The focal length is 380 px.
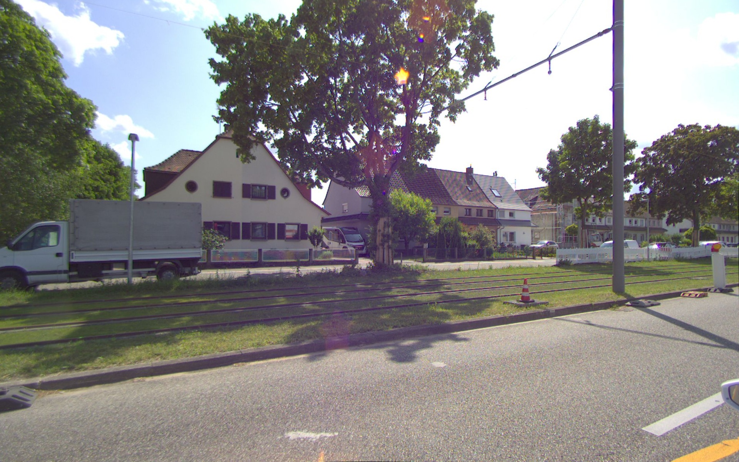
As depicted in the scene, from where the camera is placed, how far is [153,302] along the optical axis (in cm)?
890

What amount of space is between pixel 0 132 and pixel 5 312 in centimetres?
586

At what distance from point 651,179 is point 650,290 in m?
31.7

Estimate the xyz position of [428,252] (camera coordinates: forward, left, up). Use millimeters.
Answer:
(35869, -5377, -1726)

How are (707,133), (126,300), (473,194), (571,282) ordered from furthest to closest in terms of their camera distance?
(473,194) → (707,133) → (571,282) → (126,300)

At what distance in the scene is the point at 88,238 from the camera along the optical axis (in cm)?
1193

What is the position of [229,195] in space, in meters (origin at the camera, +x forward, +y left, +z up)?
(27.33, 10.30, 2.64)

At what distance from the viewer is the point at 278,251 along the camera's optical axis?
27.9 meters

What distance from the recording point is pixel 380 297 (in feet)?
32.6

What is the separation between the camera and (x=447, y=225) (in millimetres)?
33553

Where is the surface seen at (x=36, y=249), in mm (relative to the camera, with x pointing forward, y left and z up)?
(11345, 10043, -457)

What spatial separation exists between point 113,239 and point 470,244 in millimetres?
26048

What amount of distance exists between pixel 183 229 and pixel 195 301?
5.01 m

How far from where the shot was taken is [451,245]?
3066 cm

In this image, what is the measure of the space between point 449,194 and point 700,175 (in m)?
24.2

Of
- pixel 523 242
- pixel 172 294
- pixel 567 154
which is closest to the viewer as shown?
pixel 172 294

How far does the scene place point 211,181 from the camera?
26717 millimetres

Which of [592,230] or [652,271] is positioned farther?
[592,230]

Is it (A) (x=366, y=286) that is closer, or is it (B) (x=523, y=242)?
(A) (x=366, y=286)

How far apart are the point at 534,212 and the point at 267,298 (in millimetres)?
53368

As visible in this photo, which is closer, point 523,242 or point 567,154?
point 567,154

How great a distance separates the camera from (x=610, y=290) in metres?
10.7

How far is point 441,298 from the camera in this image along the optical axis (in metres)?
9.57
